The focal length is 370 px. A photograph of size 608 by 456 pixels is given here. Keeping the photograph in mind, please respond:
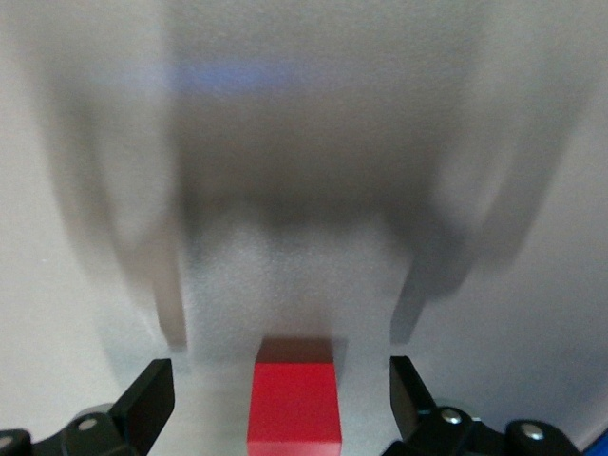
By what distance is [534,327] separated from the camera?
6.24 inches

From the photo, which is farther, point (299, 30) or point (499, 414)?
point (499, 414)

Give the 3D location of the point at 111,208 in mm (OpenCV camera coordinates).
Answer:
(-64, -7, 119)

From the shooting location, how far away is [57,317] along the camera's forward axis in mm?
146

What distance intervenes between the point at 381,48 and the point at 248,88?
3.7cm

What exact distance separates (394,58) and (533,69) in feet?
0.129

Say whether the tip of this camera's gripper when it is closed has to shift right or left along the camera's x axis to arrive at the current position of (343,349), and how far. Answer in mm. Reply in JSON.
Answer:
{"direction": "right", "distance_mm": 27}

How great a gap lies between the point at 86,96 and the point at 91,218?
4.0 centimetres

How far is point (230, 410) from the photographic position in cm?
18.5

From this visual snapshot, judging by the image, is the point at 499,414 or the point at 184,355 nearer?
the point at 184,355

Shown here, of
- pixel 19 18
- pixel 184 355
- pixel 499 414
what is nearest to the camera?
pixel 19 18

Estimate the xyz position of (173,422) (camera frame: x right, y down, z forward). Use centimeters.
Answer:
(-6.9, 10.0, 18.9)

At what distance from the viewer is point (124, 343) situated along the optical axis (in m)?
0.155

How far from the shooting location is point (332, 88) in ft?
0.333

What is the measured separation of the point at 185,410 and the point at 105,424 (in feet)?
0.288

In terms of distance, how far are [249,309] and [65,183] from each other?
7.7cm

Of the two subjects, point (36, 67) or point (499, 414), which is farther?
point (499, 414)

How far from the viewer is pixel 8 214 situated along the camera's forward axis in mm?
119

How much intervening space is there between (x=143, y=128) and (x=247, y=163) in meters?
0.031

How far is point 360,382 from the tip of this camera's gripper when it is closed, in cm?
4.1

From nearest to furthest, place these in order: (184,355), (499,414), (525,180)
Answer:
(525,180) < (184,355) < (499,414)

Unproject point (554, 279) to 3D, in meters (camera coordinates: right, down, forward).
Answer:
(0.098, 0.020, 0.144)

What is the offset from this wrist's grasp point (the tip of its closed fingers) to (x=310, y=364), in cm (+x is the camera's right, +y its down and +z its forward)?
(1.3, 0.1, 0.1)

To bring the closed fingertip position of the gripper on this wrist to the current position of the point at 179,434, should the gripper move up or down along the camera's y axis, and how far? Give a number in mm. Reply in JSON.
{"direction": "down", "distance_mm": 50}

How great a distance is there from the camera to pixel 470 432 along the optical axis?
9.8 cm

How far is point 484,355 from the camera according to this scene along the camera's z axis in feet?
0.552

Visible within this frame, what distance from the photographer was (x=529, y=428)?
95 millimetres
